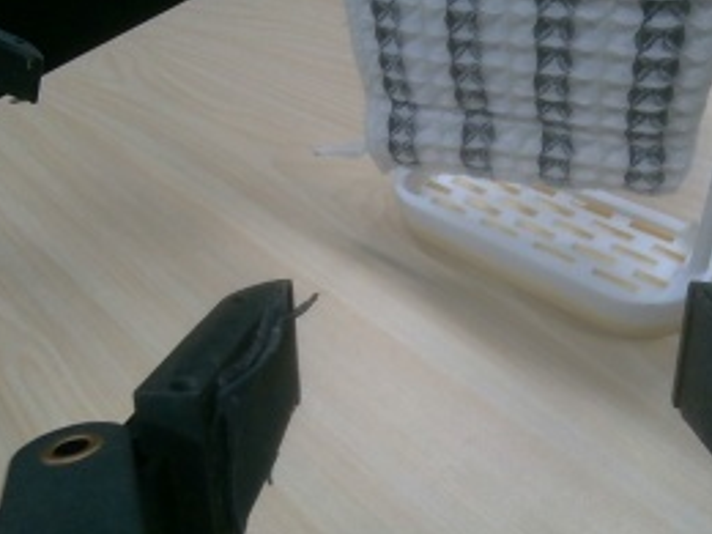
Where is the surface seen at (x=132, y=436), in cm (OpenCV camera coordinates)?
(-2.5, 1.9, 7.0)

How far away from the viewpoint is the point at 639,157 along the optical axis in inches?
8.27

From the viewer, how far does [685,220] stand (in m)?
0.278

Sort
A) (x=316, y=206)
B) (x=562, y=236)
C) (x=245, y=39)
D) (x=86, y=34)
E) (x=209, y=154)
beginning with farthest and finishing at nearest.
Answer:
(x=86, y=34) → (x=245, y=39) → (x=209, y=154) → (x=316, y=206) → (x=562, y=236)

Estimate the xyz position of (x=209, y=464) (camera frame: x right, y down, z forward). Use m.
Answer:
(-0.016, 0.023, 0.070)

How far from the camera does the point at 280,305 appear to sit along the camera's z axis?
0.091m

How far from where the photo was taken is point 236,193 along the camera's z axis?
37.3 centimetres

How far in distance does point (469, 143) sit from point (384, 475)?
139 millimetres

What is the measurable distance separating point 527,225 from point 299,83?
0.231 m

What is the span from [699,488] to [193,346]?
0.657 feet

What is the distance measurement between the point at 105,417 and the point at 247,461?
234 mm

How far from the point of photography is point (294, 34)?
497mm

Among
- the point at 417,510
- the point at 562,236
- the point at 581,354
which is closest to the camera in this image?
the point at 417,510

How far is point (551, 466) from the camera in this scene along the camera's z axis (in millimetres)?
218

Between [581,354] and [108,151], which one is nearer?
[581,354]

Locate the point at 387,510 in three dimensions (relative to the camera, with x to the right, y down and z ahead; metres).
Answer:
(0.012, 0.093, 0.224)

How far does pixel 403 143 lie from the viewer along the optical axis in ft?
0.848

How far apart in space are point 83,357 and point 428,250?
0.180 meters

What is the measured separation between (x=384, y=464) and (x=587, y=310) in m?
0.107

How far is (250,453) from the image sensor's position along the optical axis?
77 millimetres

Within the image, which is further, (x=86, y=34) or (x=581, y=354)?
(x=86, y=34)

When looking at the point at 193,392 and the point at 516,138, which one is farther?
the point at 516,138

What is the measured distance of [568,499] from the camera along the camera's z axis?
0.209 meters
